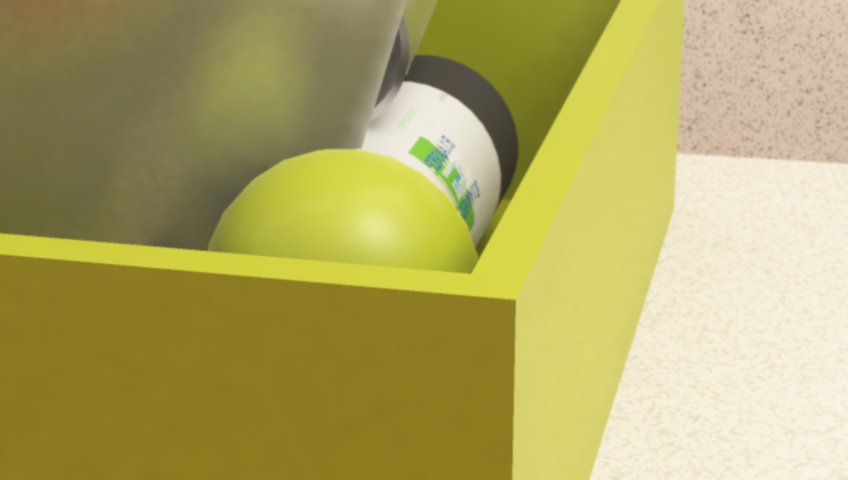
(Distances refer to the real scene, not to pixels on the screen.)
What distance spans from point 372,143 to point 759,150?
1.636 ft

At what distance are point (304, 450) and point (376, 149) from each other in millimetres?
225

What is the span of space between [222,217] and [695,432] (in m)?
0.195

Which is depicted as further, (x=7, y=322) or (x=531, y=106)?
(x=531, y=106)

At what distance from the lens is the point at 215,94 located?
0.529 meters

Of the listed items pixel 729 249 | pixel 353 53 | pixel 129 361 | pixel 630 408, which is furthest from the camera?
pixel 729 249

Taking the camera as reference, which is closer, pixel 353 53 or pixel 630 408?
pixel 353 53

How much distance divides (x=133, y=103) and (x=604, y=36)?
0.196 metres

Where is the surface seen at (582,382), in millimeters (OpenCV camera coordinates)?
(47, 42, 578)

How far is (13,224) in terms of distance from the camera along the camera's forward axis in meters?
0.550

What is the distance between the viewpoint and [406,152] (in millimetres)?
685

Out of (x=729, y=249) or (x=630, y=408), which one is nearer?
(x=630, y=408)

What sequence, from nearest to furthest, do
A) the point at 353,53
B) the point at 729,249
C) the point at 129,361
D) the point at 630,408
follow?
1. the point at 129,361
2. the point at 353,53
3. the point at 630,408
4. the point at 729,249

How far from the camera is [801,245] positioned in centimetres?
80.9

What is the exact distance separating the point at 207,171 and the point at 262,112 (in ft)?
0.076

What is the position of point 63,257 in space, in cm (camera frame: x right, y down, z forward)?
(-8.7, 0.4, 46.7)

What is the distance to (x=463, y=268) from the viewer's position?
1.732 ft

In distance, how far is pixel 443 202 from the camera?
1.751ft

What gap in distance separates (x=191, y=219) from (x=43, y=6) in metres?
0.080

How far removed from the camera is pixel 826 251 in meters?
0.803

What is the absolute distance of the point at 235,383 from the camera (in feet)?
1.532

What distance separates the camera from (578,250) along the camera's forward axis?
1.784 ft

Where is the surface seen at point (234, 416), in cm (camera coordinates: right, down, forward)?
(-4.6, 4.3, 47.0)
